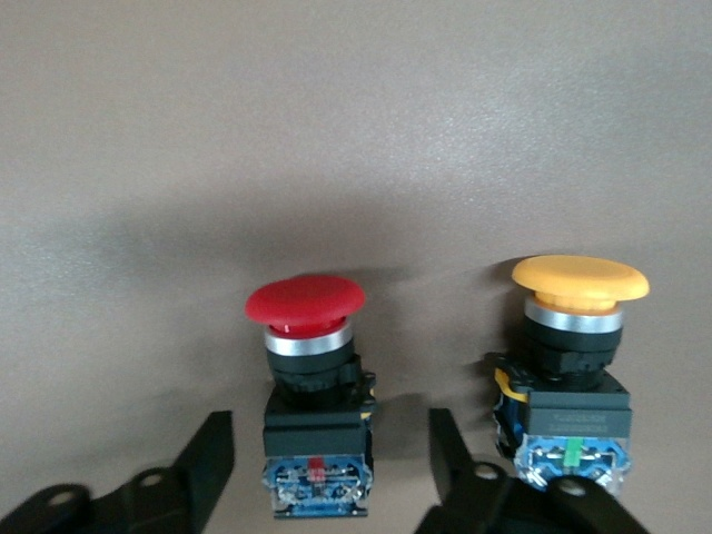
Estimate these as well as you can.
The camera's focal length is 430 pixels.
[request] distance camera the surface at (176, 441)
[reply] 172 millimeters
[request] need distance the surface at (175, 362) to the surface at (261, 226)
[reply] 64 millimeters
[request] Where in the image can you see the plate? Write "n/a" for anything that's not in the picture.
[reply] n/a
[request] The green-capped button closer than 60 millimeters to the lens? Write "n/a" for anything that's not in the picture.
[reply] n/a
